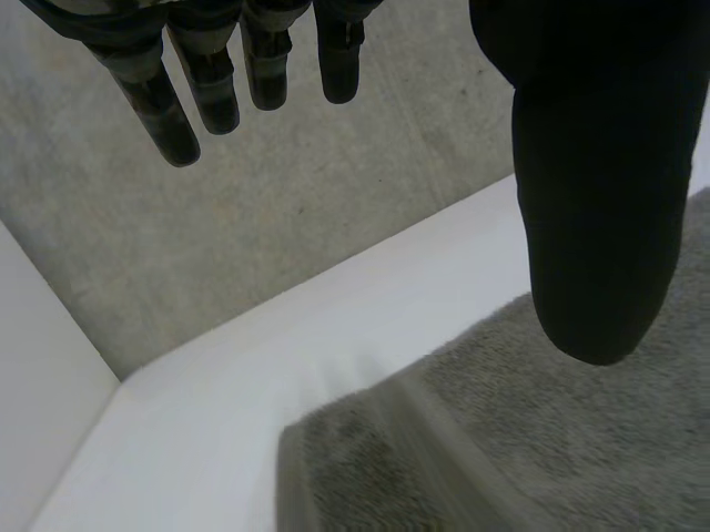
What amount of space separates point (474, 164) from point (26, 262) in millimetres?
657

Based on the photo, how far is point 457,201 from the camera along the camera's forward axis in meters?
0.704

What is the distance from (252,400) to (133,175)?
380mm

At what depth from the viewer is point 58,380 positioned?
0.509 meters

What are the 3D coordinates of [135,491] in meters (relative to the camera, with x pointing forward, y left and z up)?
(0.346, 0.177, -0.178)

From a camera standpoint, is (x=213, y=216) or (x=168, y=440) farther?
(x=213, y=216)

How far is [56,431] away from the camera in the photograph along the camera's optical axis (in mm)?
461

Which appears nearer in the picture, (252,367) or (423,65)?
(252,367)

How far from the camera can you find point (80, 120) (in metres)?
0.569

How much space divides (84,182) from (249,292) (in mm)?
268

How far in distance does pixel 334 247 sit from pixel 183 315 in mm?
250

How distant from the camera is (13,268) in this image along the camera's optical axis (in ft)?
1.771

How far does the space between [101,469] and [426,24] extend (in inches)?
27.08

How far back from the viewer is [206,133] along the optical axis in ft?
1.984

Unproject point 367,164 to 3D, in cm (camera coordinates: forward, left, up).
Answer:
(66.3, -1.8, 16.0)

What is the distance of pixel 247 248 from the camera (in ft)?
2.143

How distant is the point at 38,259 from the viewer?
595 millimetres

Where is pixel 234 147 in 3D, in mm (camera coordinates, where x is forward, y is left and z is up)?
(618, 173, 173)

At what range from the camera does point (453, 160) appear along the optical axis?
690 millimetres

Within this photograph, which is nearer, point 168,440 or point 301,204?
point 168,440

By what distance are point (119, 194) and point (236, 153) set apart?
0.171 m
